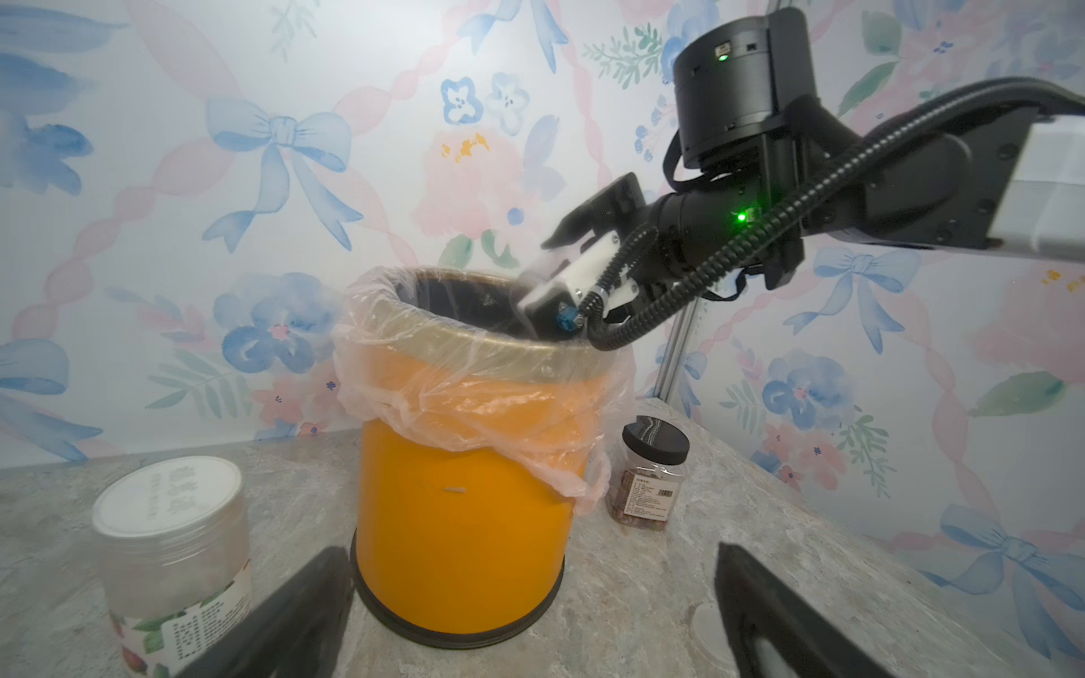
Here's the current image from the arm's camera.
If objects are stored in an array ordered by image column, with index 0 at the left, which gets index 0: the translucent lid located at (178, 490) or the black-lidded jar located at (657, 446)?
1) the translucent lid
2) the black-lidded jar

1

If the camera had to face away from the translucent lid located at (178, 490), which way would it rotate, right or left?
1) right
2) left

1

